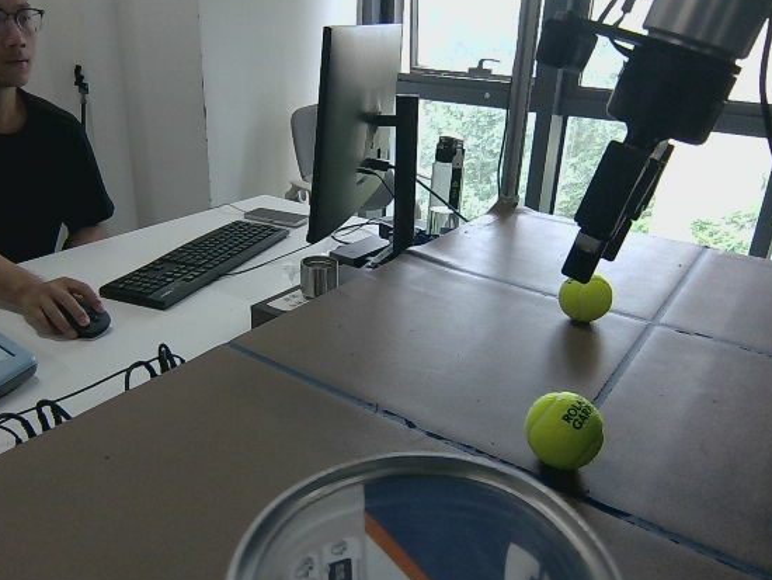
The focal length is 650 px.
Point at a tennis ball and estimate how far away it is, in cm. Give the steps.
Location: (563, 424)
Opposite edges: (525, 431), (602, 431)
Size in the image = 602 − 525 = 77 px
Actual size ≈ 6.5 cm
Distance from the camera = focal length × actual size ÷ size in the image = 650 × 6.5 ÷ 77 = 54.9 cm
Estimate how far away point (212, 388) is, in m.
0.694
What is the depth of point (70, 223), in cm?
140.2
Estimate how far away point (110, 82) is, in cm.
243.1
